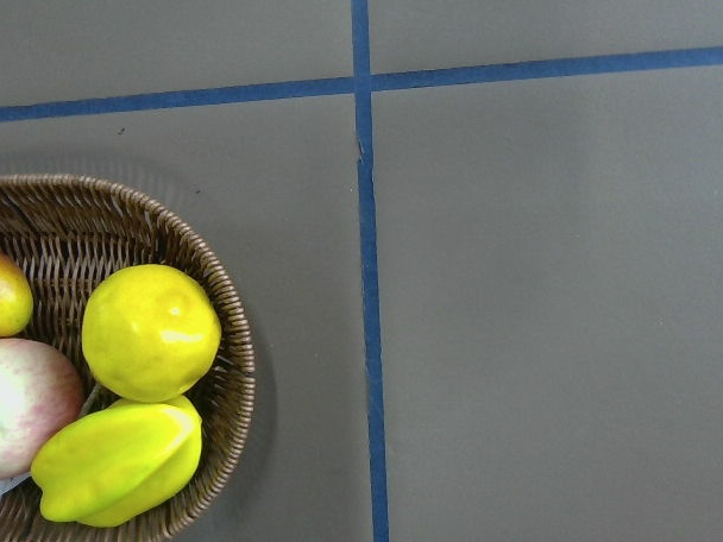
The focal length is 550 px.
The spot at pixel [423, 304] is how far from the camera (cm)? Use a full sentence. The spot at pixel [423, 304] appears at a camera distance of 34.2 centimeters.
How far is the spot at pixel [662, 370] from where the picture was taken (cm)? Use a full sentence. From the viewpoint of this photo, the spot at pixel [662, 370] is 32.9 centimeters away.
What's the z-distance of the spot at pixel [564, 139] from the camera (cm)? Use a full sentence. Along the camera's viewing axis, the spot at pixel [564, 139] is 32.6 centimeters out.
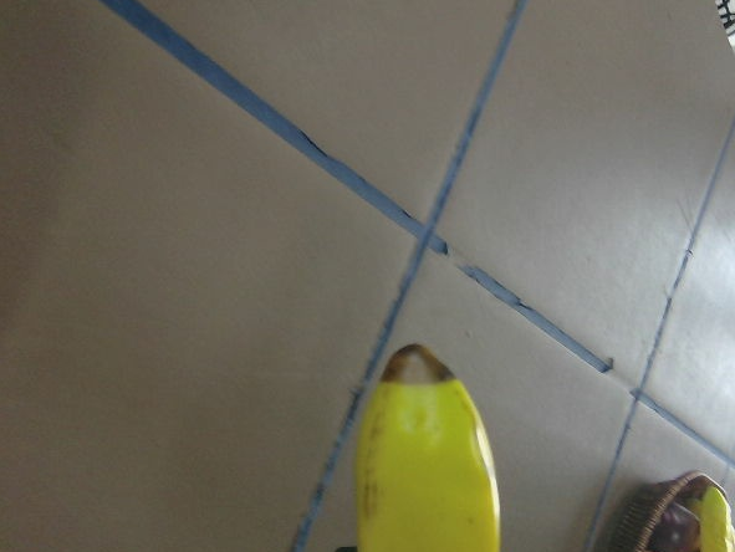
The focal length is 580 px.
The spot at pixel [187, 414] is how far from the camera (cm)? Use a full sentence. The spot at pixel [187, 414] appears at a camera distance of 28.7 centimeters.
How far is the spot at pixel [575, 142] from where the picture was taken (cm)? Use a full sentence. From the viewpoint of this photo, the spot at pixel [575, 142] is 44.7 centimeters away.
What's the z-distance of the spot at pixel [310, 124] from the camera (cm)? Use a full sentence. Along the camera's viewing axis, the spot at pixel [310, 124] is 30.8 centimeters out.
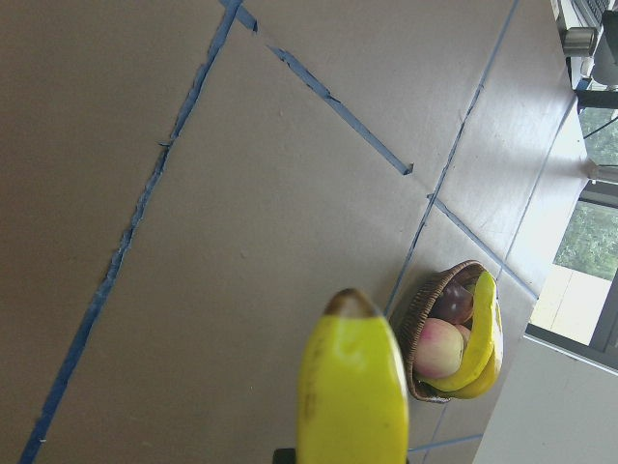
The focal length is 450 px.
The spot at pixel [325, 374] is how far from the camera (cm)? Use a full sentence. The spot at pixel [325, 374] appears at a camera distance of 17.4 centimeters.
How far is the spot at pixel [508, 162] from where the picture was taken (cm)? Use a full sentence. From the viewpoint of this photo, the spot at pixel [508, 162] is 78.8 centimeters away.
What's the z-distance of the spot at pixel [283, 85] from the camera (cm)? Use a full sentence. Along the camera's viewing axis, the spot at pixel [283, 85] is 37.3 centimeters out.
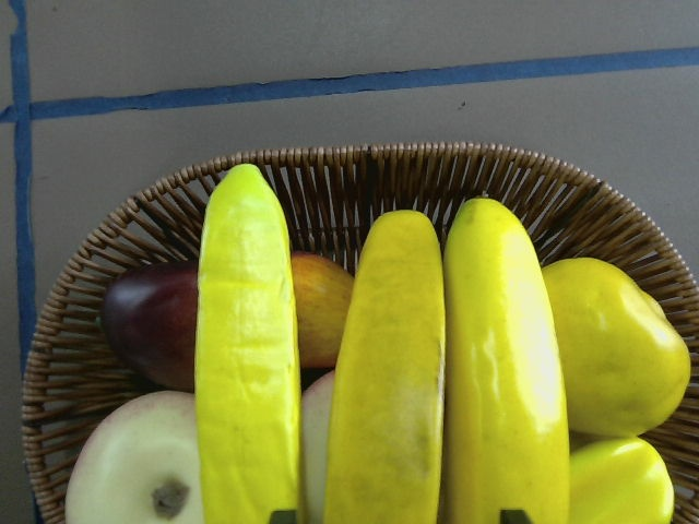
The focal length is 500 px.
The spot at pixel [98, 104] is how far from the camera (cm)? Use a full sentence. The spot at pixel [98, 104] appears at a camera distance of 27.7 centimeters.
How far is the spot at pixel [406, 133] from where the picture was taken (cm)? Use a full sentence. From the viewpoint of this photo, the spot at pixel [406, 133] is 27.6 centimeters away.
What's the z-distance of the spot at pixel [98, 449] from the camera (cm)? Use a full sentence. Along the camera's viewing axis, the spot at pixel [98, 449] is 19.8 centimeters out.
